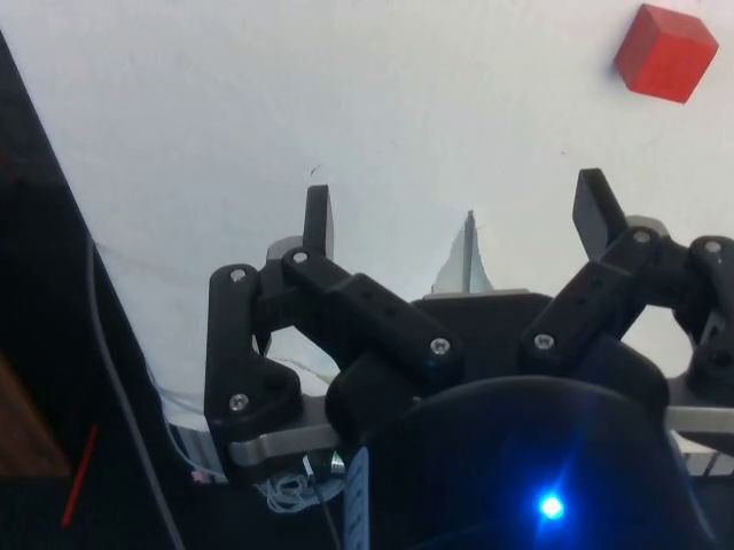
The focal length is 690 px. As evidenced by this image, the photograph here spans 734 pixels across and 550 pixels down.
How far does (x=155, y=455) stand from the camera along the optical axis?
1.083 m

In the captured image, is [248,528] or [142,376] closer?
[142,376]

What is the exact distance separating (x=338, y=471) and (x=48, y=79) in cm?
59.9

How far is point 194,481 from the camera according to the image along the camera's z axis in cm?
107.0

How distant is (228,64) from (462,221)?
264 millimetres

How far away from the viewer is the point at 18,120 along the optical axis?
1535 mm

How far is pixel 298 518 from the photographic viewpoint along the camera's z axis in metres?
1.036

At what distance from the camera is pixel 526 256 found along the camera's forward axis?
0.720 m

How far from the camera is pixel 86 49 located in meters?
0.572

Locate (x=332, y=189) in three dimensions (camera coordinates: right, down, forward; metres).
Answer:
(-0.036, -0.094, 0.666)

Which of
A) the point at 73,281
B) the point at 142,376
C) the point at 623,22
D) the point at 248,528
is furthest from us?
the point at 73,281

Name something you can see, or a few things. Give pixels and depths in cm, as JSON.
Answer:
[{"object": "cube", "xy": [666, 52], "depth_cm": 51.0}]

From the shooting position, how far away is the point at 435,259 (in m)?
0.726

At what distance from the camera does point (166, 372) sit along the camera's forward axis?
87.1cm

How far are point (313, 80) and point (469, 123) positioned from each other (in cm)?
14.0

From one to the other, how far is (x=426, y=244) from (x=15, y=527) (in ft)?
2.613

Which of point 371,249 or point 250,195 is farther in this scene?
point 371,249

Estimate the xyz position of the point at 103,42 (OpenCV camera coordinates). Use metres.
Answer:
(-0.214, -0.198, 0.568)
